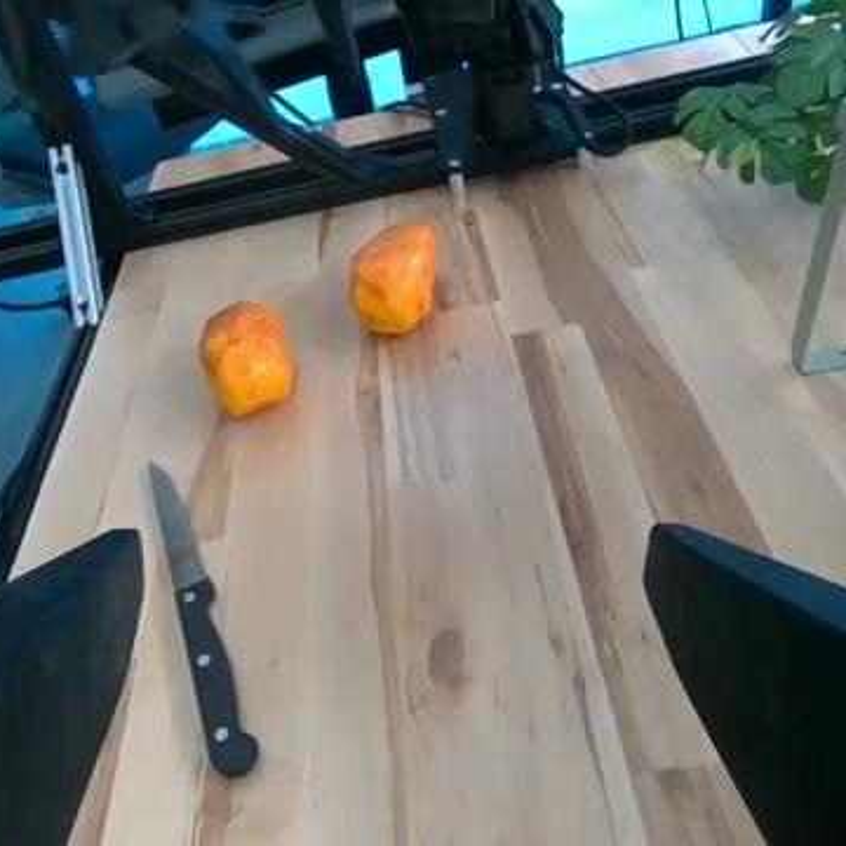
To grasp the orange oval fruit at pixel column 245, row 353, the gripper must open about 5 centimetres.
